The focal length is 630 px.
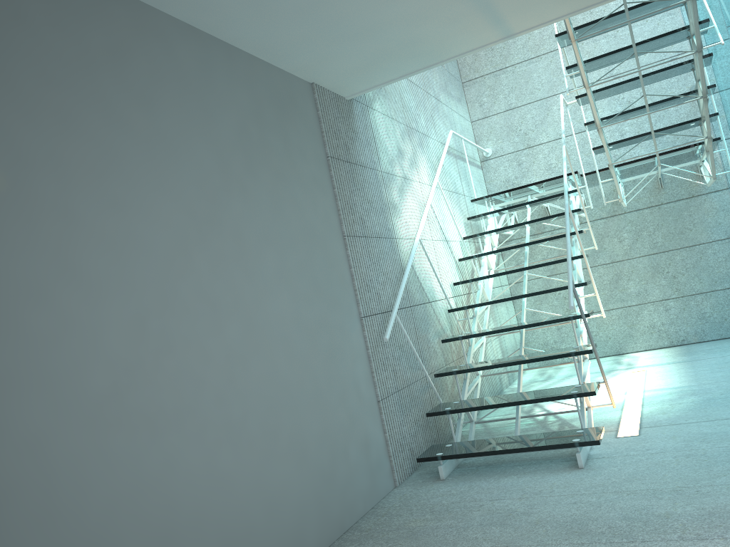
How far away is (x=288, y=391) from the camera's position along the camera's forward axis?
2367 mm

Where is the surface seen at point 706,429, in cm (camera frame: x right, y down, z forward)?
(153, 80, 284)

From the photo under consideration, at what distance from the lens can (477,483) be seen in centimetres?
276

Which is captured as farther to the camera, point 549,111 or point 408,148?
point 549,111

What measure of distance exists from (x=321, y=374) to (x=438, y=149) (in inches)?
107

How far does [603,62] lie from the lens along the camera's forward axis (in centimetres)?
405

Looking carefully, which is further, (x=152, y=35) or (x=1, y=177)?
(x=152, y=35)

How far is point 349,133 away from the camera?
3.42 metres

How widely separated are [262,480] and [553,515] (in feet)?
3.35

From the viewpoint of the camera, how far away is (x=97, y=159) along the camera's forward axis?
1.79 metres

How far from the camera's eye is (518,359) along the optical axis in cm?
330

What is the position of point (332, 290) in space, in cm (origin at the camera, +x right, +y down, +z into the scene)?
(-15, 18, 286)

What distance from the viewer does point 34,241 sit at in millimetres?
1546

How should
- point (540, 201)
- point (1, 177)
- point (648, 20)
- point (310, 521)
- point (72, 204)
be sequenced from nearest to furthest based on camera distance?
point (1, 177)
point (72, 204)
point (310, 521)
point (540, 201)
point (648, 20)

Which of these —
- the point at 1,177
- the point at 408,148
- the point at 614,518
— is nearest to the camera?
the point at 1,177

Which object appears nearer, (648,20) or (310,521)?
(310,521)

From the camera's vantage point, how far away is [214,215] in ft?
7.26

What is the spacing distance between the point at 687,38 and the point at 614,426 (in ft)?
7.98

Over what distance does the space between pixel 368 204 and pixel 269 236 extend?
3.36 ft

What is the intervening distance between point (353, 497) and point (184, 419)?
3.39 feet

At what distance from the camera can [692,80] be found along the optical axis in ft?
17.5

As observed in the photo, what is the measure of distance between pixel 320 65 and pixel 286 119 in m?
0.34

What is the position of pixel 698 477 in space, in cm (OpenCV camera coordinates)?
(120, 82, 228)
